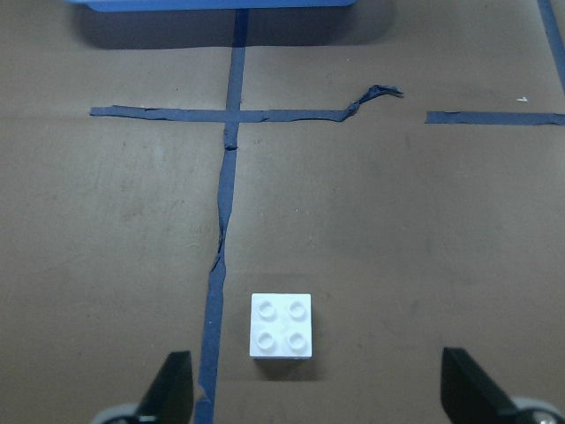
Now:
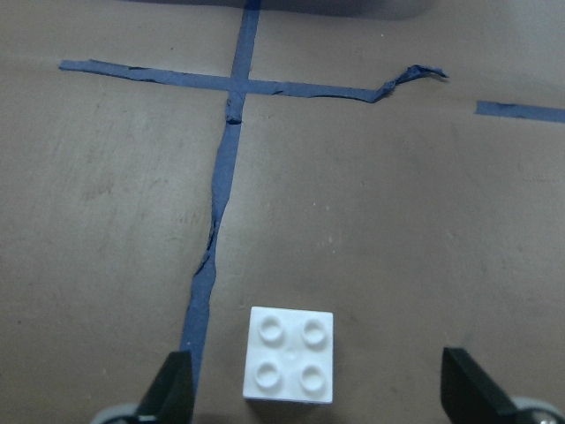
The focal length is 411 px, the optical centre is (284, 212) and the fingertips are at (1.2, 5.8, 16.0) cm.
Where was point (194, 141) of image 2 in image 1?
[201, 167]
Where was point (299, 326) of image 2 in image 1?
[286, 305]
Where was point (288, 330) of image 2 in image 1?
[278, 309]
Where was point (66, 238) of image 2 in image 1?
[114, 252]
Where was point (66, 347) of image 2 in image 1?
[124, 331]
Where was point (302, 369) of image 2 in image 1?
[289, 335]
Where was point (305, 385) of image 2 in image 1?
[292, 346]
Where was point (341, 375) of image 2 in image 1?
[321, 337]
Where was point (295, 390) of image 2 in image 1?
[285, 350]
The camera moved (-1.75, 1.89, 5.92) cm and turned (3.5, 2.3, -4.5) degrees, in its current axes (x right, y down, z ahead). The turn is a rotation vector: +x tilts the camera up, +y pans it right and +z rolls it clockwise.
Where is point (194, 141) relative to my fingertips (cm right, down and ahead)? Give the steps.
Same point in image 1: (201, 167)
Lens distortion: small
Corrected for the turn = (201, 167) rotated by (-3.5, -2.3, 4.5) degrees = (187, 185)
Disparity in y = 185 - 141 = 44 px
Pixels from centre = 185 - 212 = -27 px
Depth = (focal length * move down - pixels from centre * move ahead) / disparity = (411 * 1.89 - (-27) * 5.92) / 44 = (776.79 - (-159.84)) / 44 = 936.63 / 44 = 21.3 cm
Right of the camera = (x - centre x) * depth / focal length = (194 - 284) * 21.3 / 411 = -4.7 cm
Down from the camera = (y - centre y) * depth / focal length = (141 - 212) * 21.3 / 411 = -3.7 cm
Offset = (right, down, depth) - fingertips = (-4.7, -3.7, 21.3) - (1.2, 5.8, 16.0) = (-5.9, -9.5, 5.3) cm
Between the fingers? no
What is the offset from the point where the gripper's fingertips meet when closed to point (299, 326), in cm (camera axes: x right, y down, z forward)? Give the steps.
Same point in image 1: (286, 305)
Lens distortion: small
Corrected for the turn = (286, 305) rotated by (-3.5, -2.3, 4.5) degrees = (261, 331)
Disparity in x = 261 - 299 = -38 px
Pixels from centre = 261 - 284 = -23 px
Depth = (focal length * move right - pixels from centre * move ahead) / disparity = (411 * (-1.75) - (-23) * 5.92) / (-38) = (-719.25 - (-136.16)) / (-38) = -583.09 / (-38) = 15.3 cm
Right of the camera = (x - centre x) * depth / focal length = (299 - 284) * 15.3 / 411 = 0.6 cm
Down from the camera = (y - centre y) * depth / focal length = (326 - 212) * 15.3 / 411 = 4.2 cm
Offset = (right, down, depth) - fingertips = (0.6, 4.2, 15.3) - (1.2, 5.8, 16.0) = (-0.6, -1.6, -0.7) cm
Between the fingers? maybe
